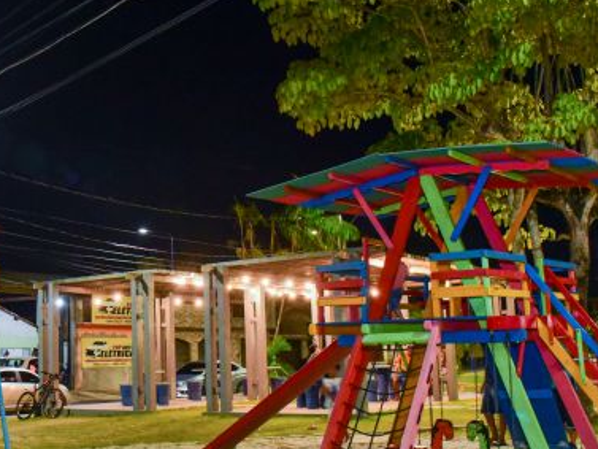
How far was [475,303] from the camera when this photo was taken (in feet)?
33.1

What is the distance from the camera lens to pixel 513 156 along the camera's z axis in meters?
10.5

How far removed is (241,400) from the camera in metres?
29.8

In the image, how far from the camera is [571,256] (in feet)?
55.5

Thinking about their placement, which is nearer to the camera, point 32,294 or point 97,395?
point 97,395

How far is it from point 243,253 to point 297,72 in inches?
927

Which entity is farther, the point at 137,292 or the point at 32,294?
the point at 32,294

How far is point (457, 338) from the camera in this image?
1007cm

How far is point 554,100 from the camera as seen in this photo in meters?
15.6

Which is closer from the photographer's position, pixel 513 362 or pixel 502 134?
pixel 513 362

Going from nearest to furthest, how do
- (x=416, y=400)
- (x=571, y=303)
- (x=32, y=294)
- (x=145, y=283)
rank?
(x=416, y=400), (x=571, y=303), (x=145, y=283), (x=32, y=294)

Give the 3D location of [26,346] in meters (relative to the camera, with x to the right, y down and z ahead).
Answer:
(-13.20, 5.94, 43.35)

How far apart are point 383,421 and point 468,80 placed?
10.5 metres

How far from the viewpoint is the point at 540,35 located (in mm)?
13854

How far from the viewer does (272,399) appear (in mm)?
12019

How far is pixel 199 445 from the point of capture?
16.4 metres

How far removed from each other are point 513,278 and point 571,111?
4.58 meters

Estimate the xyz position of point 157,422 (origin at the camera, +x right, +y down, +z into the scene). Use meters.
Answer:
(-3.34, 4.69, 21.53)

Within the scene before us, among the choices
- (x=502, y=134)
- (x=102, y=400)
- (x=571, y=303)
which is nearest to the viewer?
(x=571, y=303)

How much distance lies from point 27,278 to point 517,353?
38760 millimetres

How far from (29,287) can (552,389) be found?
3546 centimetres

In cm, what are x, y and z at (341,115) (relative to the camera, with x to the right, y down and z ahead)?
(67, -178, 1508)

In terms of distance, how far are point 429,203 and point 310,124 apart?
180 inches
